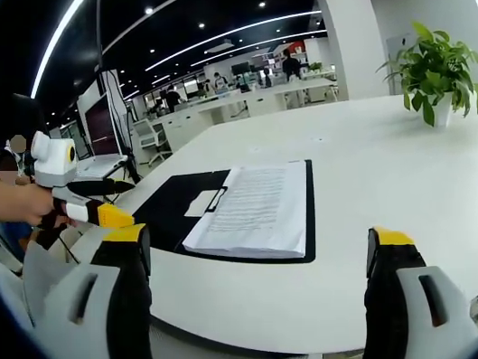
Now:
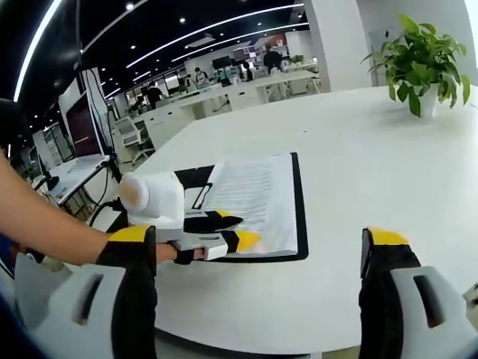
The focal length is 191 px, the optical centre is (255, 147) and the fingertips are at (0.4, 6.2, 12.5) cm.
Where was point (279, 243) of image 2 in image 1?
[288, 246]
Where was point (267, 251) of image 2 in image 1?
[275, 253]
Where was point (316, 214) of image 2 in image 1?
[326, 220]
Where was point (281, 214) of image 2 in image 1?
[292, 218]
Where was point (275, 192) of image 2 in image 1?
[287, 196]
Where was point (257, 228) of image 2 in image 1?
[268, 229]
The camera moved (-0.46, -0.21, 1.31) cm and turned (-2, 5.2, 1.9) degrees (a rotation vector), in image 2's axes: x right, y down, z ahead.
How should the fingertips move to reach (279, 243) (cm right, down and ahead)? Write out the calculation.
Same point in image 1: (288, 246)
Lens distortion: too large to triangulate
Depth ≈ 24.9 cm
Right of the camera ≈ 3.5 cm
Down from the camera ≈ 13.8 cm
Offset = (right, down, depth) - fingertips = (3.5, 13.8, 24.9) - (0.4, 6.2, 12.5) = (3.1, 7.6, 12.4) cm
Would closing now pinch that exact spot? no
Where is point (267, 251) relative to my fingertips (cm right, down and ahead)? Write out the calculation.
Same point in image 1: (275, 253)
Lens distortion: too large to triangulate
Depth ≈ 24.2 cm
Right of the camera ≈ 1.7 cm
Down from the camera ≈ 14.8 cm
Offset = (right, down, depth) - fingertips = (1.7, 14.8, 24.2) - (0.4, 6.2, 12.5) = (1.3, 8.6, 11.7) cm
Would closing now pinch that exact spot? no
